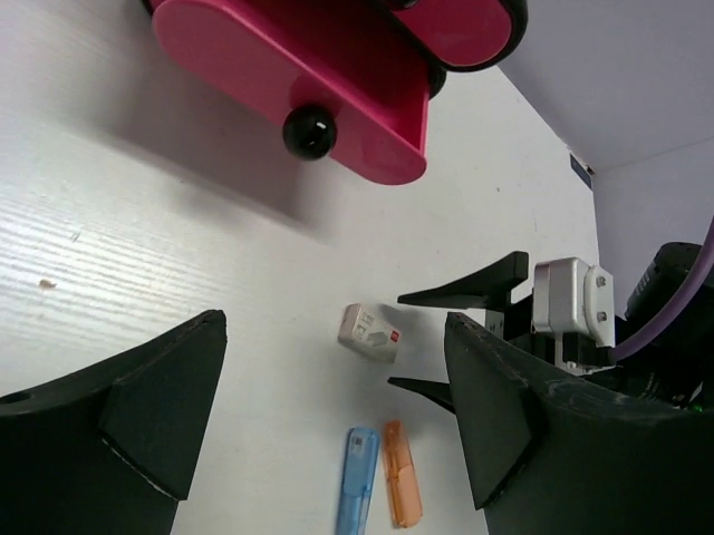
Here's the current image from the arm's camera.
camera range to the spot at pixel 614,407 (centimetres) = 6.7
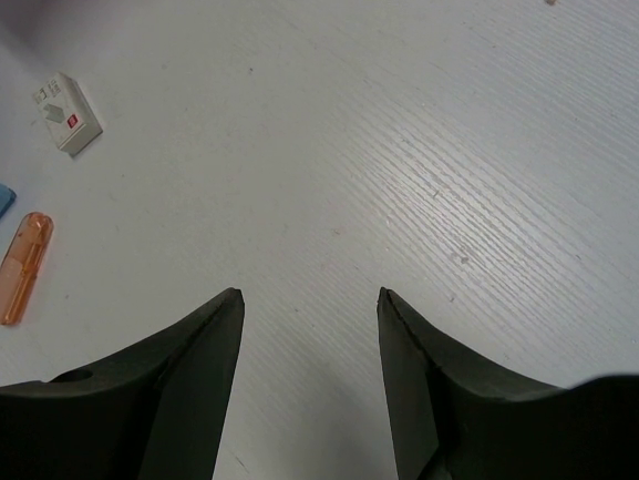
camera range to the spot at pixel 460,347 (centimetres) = 9.5
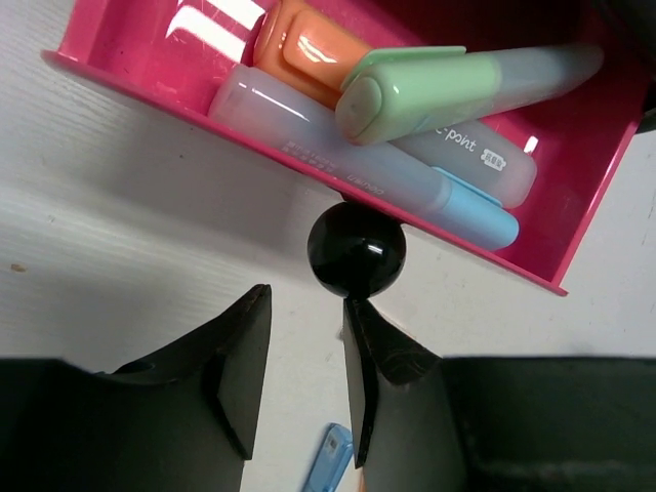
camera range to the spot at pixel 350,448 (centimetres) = 29.2
